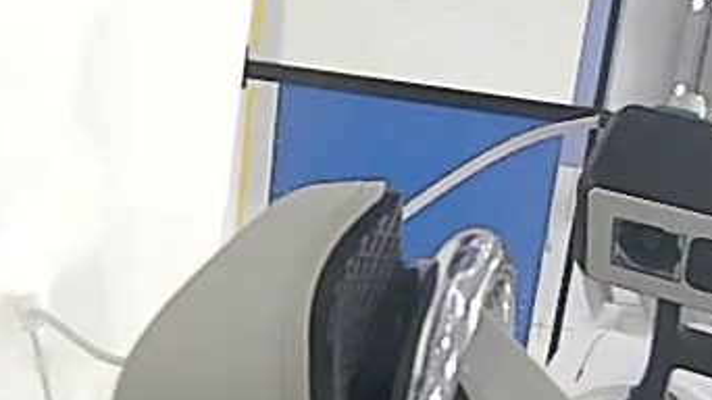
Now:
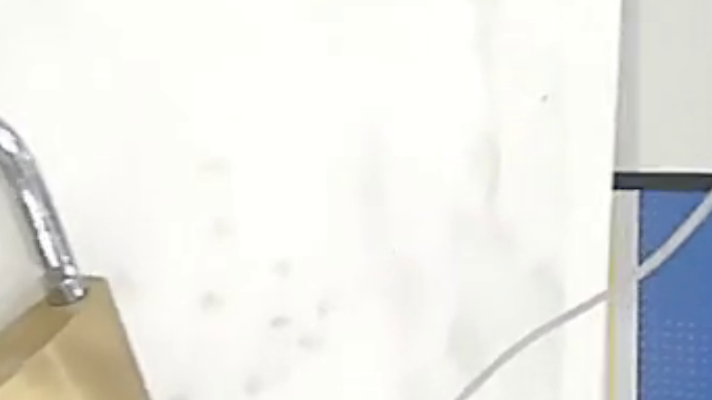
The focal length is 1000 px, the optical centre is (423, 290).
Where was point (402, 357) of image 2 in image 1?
[18, 222]
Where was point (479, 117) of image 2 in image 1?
out of view
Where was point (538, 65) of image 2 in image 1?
out of view
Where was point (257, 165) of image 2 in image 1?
out of view
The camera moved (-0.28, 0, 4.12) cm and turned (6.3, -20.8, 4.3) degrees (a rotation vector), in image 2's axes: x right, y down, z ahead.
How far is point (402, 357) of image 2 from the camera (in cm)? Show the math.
Match in image 1: (18, 222)
Lens distortion: small
With the camera's turn undone = (18, 222) rotated by (-6.3, 20.8, -4.3) degrees = (402, 349)
Parallax in y = 349 - 357 = -8 px, too small to triangulate
Estimated depth ≈ 34.4 cm
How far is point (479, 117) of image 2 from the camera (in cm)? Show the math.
Match in image 1: out of view, so can't triangulate
Estimated depth ≈ 38.8 cm
